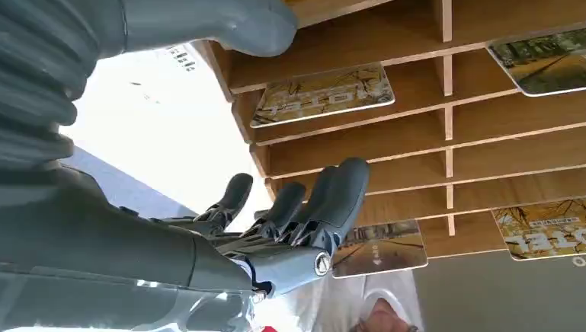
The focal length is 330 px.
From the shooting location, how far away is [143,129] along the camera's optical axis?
284mm

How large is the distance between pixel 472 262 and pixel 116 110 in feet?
1.18

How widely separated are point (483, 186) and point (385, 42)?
0.11 meters

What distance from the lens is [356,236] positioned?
20.8 centimetres

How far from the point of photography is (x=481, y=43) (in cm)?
13.1

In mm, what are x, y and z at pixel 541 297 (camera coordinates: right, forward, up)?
(228, 295, -121)

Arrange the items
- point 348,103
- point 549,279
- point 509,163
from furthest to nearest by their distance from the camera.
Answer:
point 549,279 > point 509,163 > point 348,103

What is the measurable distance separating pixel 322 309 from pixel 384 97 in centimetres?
61.1

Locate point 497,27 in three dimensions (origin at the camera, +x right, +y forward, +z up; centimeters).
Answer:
(8.4, 13.2, 5.6)

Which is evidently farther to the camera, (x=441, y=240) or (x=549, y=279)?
(x=549, y=279)

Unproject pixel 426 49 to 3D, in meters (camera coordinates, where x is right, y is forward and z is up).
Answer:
(0.056, 0.136, 0.049)

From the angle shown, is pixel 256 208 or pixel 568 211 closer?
pixel 568 211

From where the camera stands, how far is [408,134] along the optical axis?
0.576ft

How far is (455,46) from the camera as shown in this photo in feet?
0.43

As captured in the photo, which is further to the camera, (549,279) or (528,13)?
(549,279)

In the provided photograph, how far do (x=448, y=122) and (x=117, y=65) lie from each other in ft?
0.64

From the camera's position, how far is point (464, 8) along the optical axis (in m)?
0.14

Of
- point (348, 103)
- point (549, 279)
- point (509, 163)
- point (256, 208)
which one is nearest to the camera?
point (348, 103)

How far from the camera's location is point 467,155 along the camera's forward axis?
0.594ft

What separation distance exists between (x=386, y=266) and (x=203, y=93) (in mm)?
167

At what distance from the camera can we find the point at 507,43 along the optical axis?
130 millimetres

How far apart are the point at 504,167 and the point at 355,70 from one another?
0.327 feet

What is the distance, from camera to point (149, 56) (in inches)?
7.75
